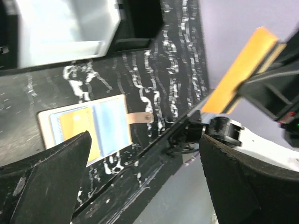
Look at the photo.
> Distance from the jaw tips to the held card at pixel (243, 70) along the approach axis?
5.7 cm
> Looking at the image, how far left or right of the fingertips is the held card at pixel (243, 70)?
9.1 cm right
